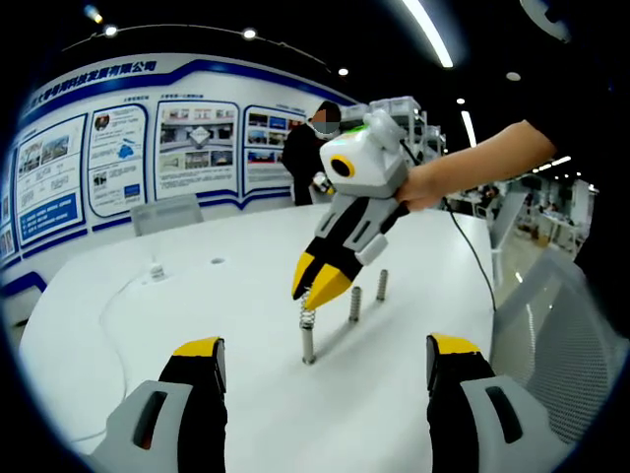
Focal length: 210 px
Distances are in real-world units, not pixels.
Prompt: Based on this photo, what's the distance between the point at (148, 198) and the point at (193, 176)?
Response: Approx. 53.1 cm.

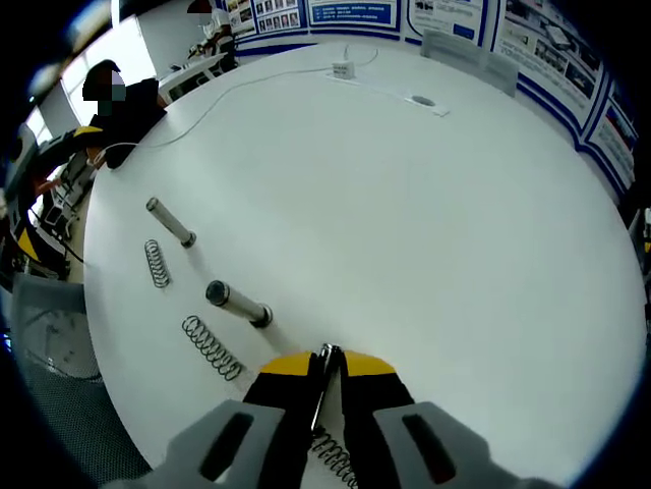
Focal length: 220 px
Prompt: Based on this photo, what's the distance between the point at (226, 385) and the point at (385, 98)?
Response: Approx. 40.3 cm.

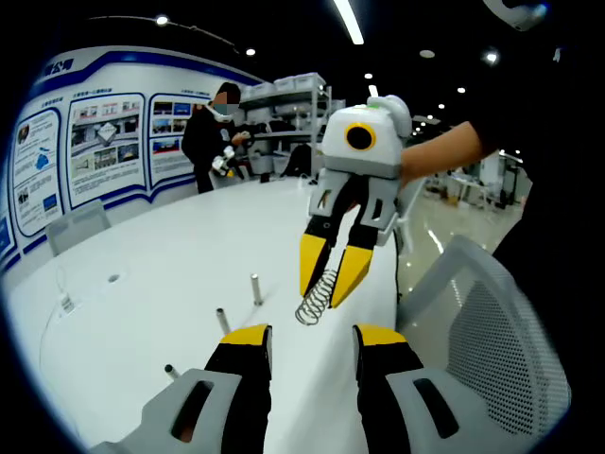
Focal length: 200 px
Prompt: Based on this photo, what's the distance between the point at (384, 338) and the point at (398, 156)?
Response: Approx. 15.1 cm.

